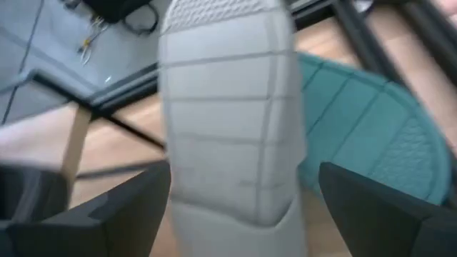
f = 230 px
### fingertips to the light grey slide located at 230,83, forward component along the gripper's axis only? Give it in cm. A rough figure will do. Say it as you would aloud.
five centimetres

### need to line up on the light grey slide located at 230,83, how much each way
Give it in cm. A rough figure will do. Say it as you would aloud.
one centimetre left, three centimetres up

